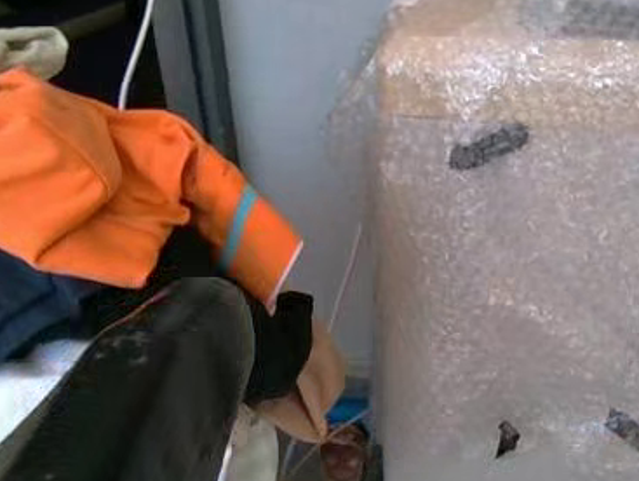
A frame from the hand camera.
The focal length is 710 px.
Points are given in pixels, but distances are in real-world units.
The spot at x=549, y=441 from the spot at x=622, y=443, distance?
=> 54 millimeters.
The spot at x=117, y=145 from the spot at x=235, y=40, distance?
=> 721 millimeters.
The spot at x=63, y=114 from the spot at x=417, y=345, distance?
=> 315 millimeters.
Which is nearer to the camera, would you say: the spot at x=63, y=114 or the spot at x=235, y=40?
=> The spot at x=63, y=114.
What's the depth to the spot at x=417, y=345?
=> 553 millimeters.
From the viewpoint of this shot, is the spot at x=622, y=443 under 700 millimeters away?
=> Yes.
What's the depth to the spot at x=549, y=441?
=> 514 millimeters.
Is the separation between the spot at x=383, y=330 and the camera under 1000 millimeters?
=> Yes.
